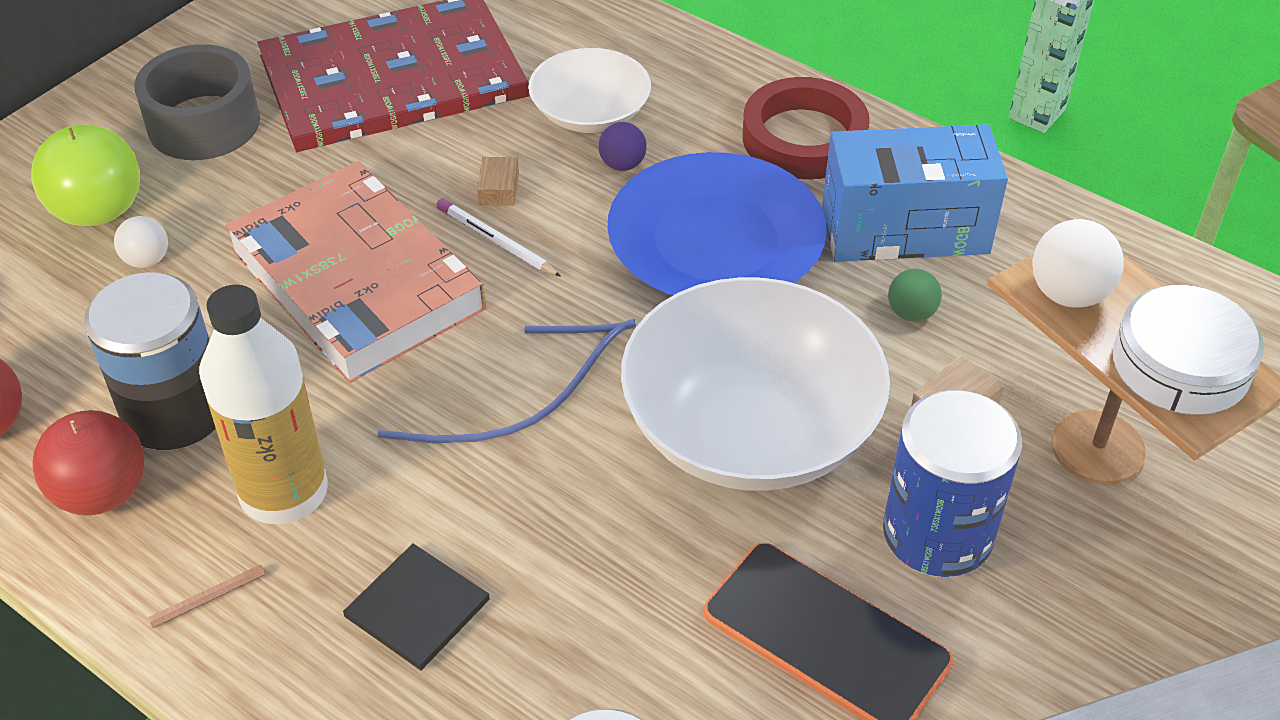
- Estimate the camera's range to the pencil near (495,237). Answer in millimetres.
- 1233 millimeters
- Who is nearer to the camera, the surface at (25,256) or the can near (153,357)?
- The can near (153,357)
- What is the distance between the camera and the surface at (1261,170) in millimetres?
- 2649 millimeters
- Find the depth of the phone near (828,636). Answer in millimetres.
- 990 millimeters
